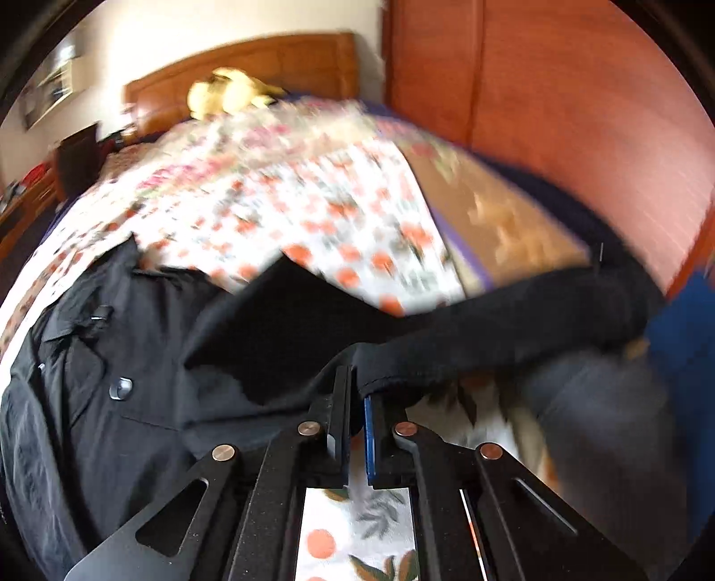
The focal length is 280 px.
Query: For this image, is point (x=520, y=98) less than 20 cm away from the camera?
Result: No.
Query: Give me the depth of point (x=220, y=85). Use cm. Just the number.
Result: 85.2
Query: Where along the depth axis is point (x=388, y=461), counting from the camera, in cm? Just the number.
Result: 6.6
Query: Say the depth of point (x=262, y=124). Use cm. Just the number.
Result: 74.7
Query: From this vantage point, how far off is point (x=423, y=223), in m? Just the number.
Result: 0.266
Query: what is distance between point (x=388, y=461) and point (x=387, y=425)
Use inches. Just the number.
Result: 0.6
